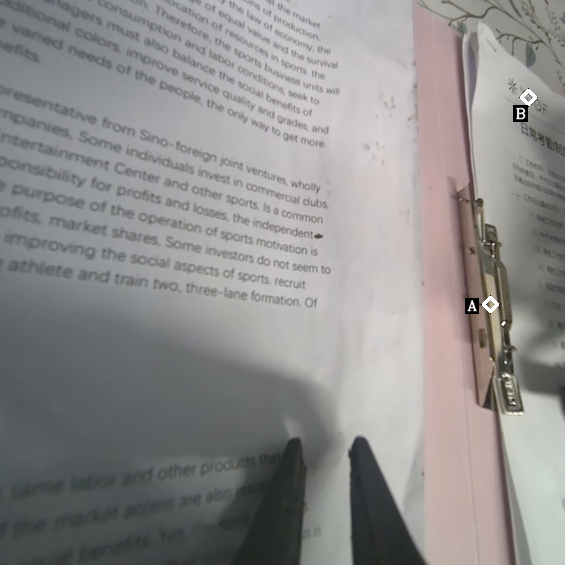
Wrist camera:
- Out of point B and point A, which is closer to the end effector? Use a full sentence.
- For point B versus point A, the item nearer the tool tip is point A.
